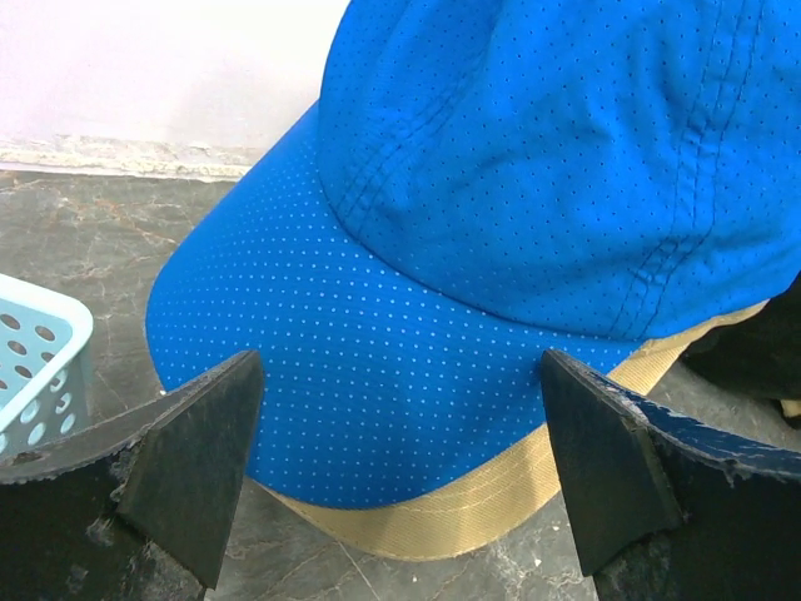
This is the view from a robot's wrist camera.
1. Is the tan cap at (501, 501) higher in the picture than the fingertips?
no
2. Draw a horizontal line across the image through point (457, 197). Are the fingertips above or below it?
below
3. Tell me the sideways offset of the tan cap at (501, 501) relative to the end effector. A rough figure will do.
right 3 centimeters
